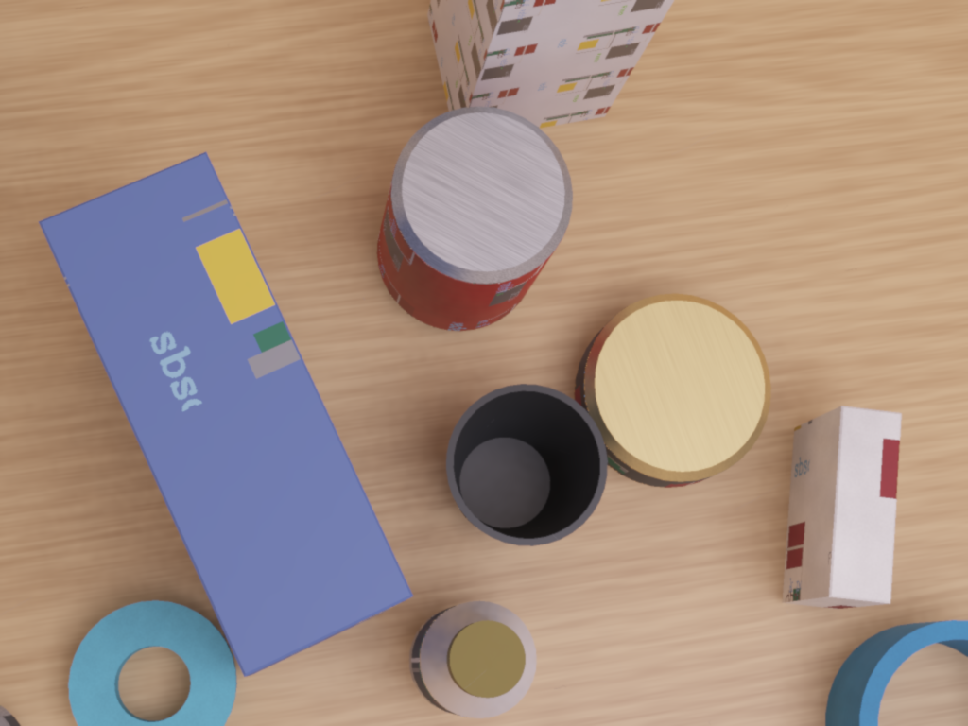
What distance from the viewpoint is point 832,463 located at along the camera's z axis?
29.70 inches

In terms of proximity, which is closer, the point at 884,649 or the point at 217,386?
the point at 217,386

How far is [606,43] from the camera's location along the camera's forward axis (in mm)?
724

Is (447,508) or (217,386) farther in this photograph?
(447,508)

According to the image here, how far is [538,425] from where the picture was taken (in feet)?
2.54

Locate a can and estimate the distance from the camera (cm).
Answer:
(472, 216), 70.6 cm

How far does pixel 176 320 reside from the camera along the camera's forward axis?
0.60 m

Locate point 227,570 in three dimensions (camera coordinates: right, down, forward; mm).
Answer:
(-86, 69, 587)

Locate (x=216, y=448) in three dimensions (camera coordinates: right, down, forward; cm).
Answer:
(-9.0, 2.9, 59.4)

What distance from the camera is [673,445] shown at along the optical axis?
2.547 feet

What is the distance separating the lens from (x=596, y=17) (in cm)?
69.0

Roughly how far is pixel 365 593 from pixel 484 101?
0.26 metres

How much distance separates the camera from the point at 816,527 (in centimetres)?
76.7

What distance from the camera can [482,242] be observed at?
2.311 ft

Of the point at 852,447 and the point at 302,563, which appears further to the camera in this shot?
the point at 852,447

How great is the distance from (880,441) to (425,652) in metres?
0.21

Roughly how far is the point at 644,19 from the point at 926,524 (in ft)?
0.92

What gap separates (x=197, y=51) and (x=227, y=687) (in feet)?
0.96
